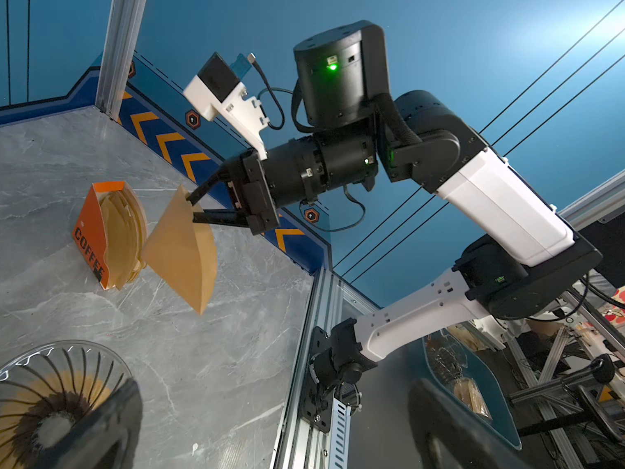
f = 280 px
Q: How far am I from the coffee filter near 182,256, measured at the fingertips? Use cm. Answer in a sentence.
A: Distance is 22.7 centimeters.
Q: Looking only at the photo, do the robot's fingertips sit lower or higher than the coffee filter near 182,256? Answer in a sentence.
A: The robot's fingertips are lower in the photo.
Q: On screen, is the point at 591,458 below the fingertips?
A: Yes.
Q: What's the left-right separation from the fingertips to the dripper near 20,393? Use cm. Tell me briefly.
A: Something like 21.0 centimeters to the left.
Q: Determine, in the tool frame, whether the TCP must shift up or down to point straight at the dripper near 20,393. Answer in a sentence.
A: In gripper coordinates, the vertical direction toward the dripper near 20,393 is down.
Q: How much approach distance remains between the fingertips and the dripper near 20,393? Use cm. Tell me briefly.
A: Roughly 9.1 centimeters ahead of the tips.
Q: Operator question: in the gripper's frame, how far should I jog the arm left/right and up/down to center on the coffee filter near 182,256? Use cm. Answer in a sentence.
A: Shift 9.7 centimeters to the left and 6.2 centimeters down.
